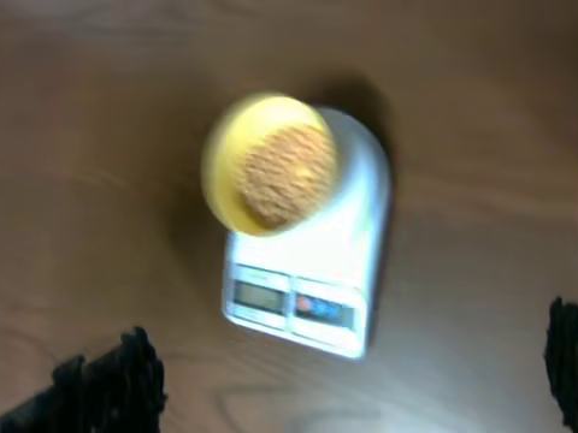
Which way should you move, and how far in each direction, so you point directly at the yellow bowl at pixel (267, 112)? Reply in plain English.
Needs 6.2 centimeters left and 1.2 centimeters up to point at the yellow bowl.
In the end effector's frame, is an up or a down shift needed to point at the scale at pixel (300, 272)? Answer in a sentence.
In the gripper frame, pointing straight at the scale at pixel (300, 272) requires the gripper to move down.
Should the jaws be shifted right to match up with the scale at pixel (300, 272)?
nope
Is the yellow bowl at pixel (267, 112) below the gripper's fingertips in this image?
Nope.
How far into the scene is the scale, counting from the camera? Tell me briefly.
Approximately 36.6 centimeters.
